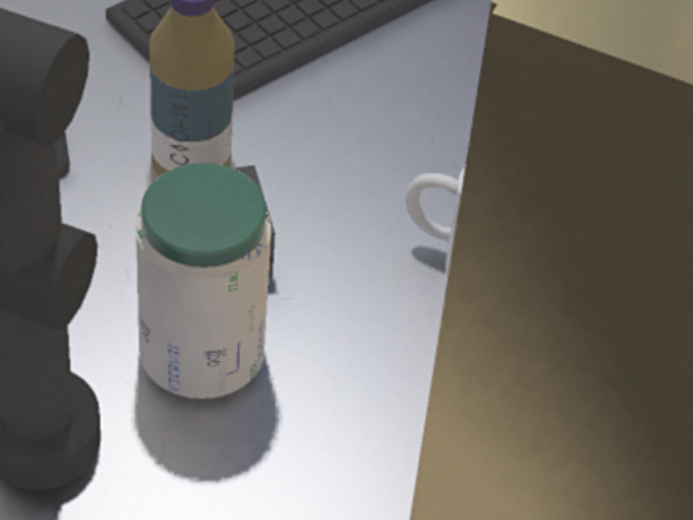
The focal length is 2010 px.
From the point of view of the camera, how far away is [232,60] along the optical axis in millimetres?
1401

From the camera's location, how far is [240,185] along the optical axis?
50.03 inches

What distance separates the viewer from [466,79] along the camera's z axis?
156.2 cm

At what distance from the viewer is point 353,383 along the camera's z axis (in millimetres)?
1361

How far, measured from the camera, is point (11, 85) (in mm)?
1028

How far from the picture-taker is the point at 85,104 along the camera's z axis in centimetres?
151.9

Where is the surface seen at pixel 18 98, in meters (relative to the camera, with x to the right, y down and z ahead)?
(-0.169, -0.083, 1.027)

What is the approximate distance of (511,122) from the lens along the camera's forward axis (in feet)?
3.026

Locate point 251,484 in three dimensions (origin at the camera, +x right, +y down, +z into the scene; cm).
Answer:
(-6.2, 14.6, 130.2)

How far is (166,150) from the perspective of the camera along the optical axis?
1.445 m

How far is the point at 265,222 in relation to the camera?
1260 millimetres

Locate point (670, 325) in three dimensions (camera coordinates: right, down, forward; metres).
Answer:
(0.155, 0.031, 0.969)
